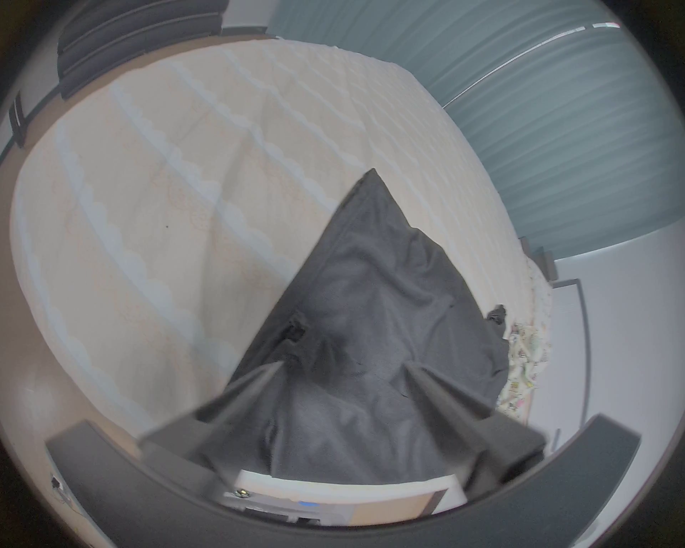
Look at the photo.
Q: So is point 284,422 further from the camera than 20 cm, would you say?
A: nope
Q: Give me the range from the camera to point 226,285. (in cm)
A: approx. 11.6 cm
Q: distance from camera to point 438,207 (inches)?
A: approx. 12.0 in
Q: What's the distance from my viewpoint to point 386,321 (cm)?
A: approx. 17.5 cm
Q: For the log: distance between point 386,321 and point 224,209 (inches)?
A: approx. 6.8 in
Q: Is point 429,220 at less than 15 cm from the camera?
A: nope
